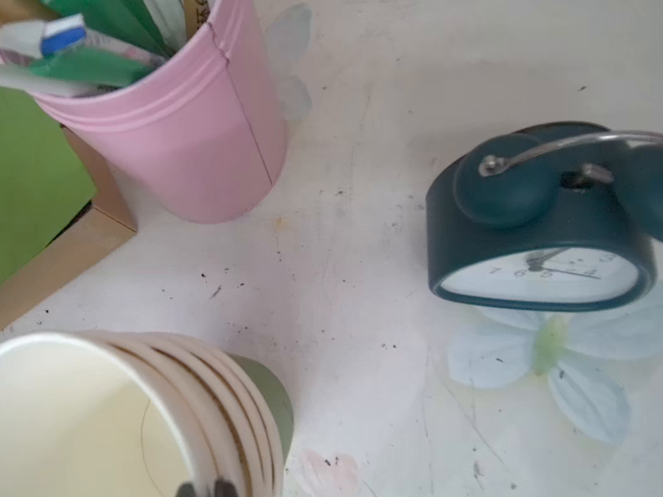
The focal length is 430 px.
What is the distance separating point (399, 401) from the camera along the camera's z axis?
268 mm

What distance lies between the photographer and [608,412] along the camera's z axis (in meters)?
0.268

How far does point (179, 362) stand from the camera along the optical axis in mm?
111

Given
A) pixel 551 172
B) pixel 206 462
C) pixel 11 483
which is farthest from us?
pixel 551 172

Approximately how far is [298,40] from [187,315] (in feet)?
0.643

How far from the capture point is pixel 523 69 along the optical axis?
30.4 cm

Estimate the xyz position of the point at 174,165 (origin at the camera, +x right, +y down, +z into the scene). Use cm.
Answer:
(-7.5, -3.7, 19.4)

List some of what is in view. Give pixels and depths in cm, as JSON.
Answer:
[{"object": "topmost pale paper cup", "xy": [43, 454], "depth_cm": 12.3}]

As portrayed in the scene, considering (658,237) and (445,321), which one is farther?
(445,321)

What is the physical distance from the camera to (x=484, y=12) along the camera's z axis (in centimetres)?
31.2

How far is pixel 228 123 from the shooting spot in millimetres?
189

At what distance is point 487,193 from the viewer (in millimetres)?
198

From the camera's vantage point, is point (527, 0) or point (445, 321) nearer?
point (445, 321)

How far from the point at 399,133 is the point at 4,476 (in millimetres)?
269

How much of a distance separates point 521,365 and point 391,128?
5.82 inches

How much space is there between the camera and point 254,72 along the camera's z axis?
0.187 m

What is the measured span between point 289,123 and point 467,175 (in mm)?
137

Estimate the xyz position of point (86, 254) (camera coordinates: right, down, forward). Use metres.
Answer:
(-0.168, 0.004, 0.265)
